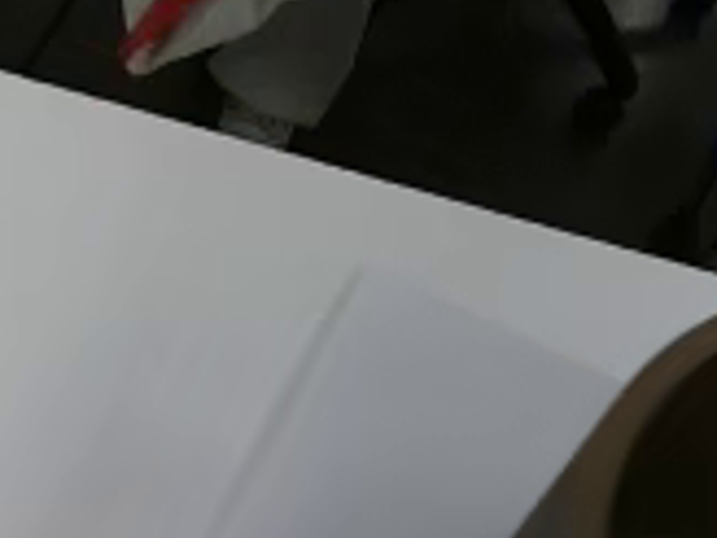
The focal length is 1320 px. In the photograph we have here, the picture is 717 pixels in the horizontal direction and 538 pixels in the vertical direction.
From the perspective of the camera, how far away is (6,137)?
477 millimetres

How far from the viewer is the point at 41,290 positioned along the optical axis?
440 mm

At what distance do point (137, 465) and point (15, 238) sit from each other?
98 millimetres

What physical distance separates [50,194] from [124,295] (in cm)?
5.0

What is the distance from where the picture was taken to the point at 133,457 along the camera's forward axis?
16.13 inches

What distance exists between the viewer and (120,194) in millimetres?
476

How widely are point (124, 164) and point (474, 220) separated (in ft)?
0.442

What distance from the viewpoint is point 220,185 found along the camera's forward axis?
1.608ft

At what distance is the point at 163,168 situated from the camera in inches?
19.24

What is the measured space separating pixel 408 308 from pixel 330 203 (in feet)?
0.171

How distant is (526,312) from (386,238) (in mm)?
57

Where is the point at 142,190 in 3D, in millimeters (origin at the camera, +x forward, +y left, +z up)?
(479, 79, 29)

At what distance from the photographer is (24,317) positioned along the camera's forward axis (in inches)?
16.97

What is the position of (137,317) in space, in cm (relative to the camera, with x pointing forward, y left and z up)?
(44.4, 7.5, -1.6)

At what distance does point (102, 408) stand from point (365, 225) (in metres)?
0.129

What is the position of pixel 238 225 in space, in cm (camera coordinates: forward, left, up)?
(48.0, 4.4, 1.6)

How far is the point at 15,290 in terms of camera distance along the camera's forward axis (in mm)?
437

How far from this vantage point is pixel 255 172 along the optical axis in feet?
1.639
